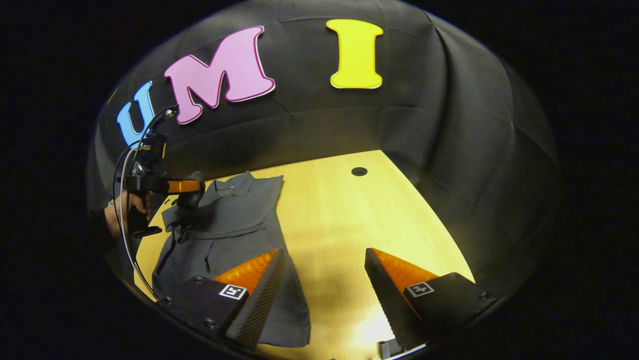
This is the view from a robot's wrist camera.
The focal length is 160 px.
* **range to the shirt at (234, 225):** 38 cm
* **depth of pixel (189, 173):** 56 cm
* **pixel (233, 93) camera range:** 34 cm
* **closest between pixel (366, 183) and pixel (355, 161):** Pixel (366, 183)
